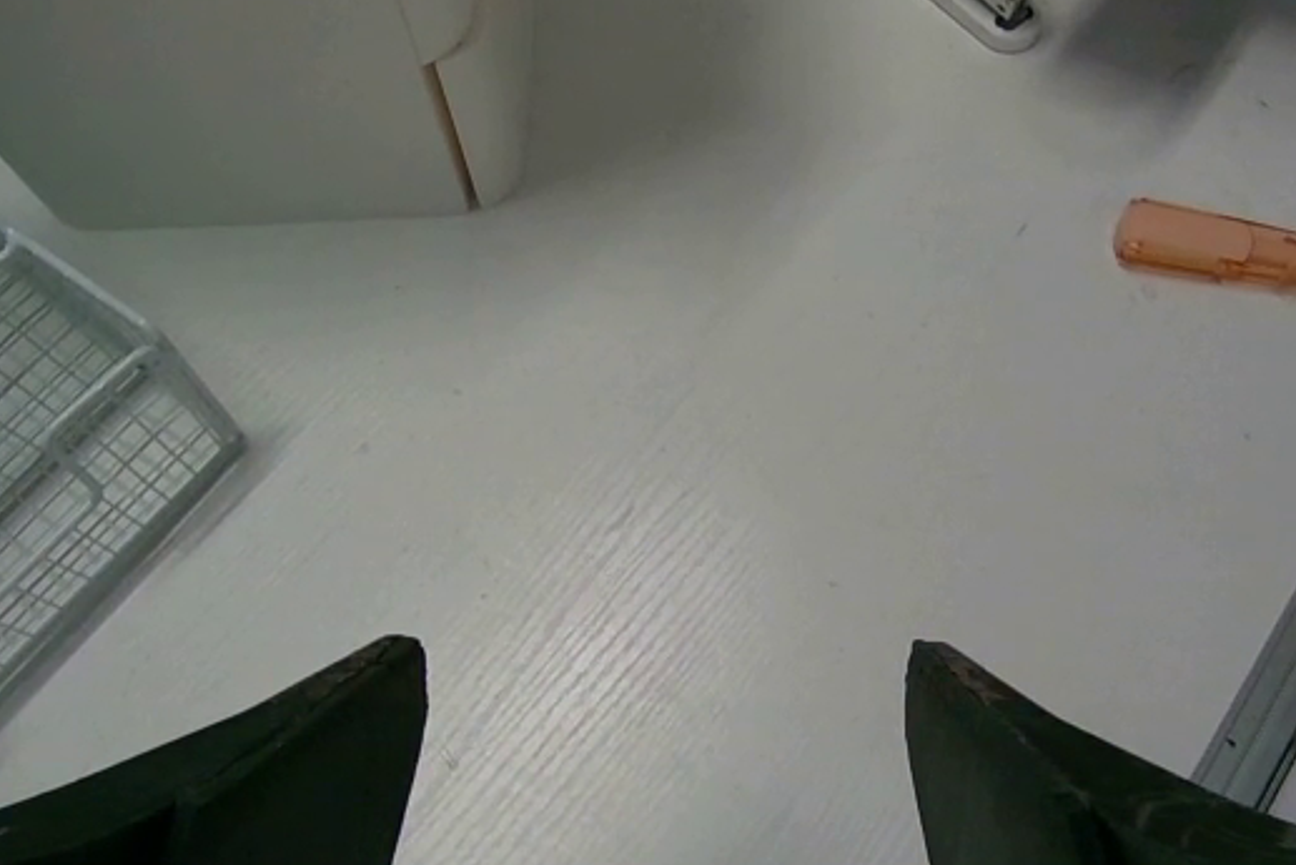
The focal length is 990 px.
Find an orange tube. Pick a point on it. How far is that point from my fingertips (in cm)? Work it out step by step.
Where the fingertips would meet: at (660, 662), depth ≈ 14.9 cm
Orange tube: at (1161, 239), depth ≈ 38.1 cm
Ahead = object depth - fingertip depth = 38.1 - 14.9 = 23.2 cm
Right of the fingertips ≈ 18.7 cm
Down from the fingertips ≈ -13.8 cm
Straight-line distance = √(ahead² + right² + down²) = √(23.2² + 18.7² + (-13.8)²) = 32.8 cm
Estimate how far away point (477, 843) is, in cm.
32.0
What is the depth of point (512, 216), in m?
0.401
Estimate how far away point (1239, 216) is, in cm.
38.5
